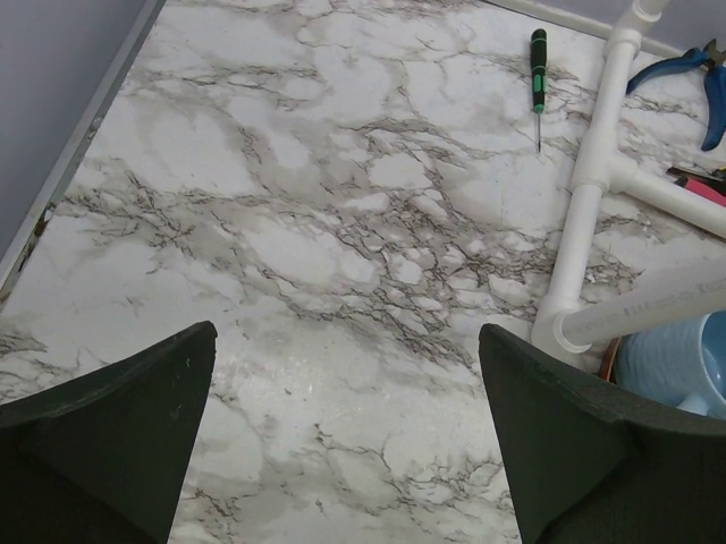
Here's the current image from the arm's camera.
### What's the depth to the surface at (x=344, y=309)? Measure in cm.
36.5cm

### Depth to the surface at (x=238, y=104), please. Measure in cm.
41.4cm

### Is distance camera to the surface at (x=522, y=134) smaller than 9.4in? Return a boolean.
false

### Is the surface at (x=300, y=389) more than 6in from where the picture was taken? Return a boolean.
true

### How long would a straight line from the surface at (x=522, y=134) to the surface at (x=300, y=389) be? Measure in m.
0.331m

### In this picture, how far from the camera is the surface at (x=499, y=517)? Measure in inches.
13.0in

